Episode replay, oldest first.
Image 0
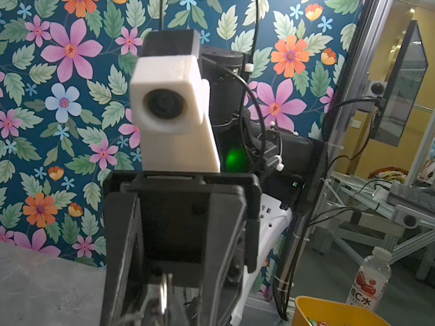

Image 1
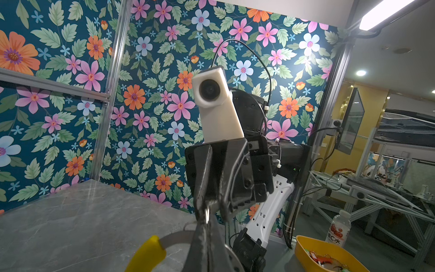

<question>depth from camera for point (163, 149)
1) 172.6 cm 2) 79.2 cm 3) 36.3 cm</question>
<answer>2)</answer>
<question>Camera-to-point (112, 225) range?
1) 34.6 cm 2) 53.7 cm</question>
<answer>2)</answer>
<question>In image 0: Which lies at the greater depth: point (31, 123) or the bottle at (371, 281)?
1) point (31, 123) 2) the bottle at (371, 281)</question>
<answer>2)</answer>
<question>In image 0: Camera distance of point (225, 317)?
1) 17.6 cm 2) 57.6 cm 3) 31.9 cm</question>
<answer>1)</answer>
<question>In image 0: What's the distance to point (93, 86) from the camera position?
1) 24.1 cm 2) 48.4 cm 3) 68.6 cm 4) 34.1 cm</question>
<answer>3)</answer>
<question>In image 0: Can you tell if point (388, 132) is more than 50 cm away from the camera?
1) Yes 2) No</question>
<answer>1)</answer>
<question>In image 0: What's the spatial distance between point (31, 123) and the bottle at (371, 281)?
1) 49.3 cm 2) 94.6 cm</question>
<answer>2)</answer>
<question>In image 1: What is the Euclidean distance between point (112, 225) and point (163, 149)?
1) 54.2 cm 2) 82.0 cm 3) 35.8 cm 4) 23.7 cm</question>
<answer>3)</answer>
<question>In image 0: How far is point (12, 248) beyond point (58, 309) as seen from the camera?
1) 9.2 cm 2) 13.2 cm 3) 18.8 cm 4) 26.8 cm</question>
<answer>1)</answer>
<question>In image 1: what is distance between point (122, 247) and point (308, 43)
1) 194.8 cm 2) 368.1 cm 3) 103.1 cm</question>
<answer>3)</answer>
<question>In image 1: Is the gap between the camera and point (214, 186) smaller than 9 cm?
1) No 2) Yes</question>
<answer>1)</answer>
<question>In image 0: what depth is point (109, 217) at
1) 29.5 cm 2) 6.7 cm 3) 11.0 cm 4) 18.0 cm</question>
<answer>4)</answer>
